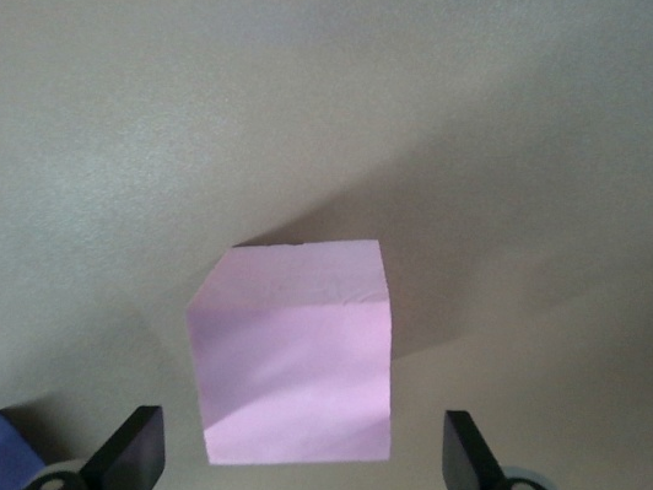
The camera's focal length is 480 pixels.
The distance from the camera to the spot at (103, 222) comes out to 20.1 cm.
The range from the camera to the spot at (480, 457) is 12.0 cm.
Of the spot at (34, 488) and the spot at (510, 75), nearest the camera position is the spot at (34, 488).
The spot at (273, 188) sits 19.4 cm from the camera.
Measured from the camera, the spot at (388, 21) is 17.5 cm away.
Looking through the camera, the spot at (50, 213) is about 20.0 cm away.
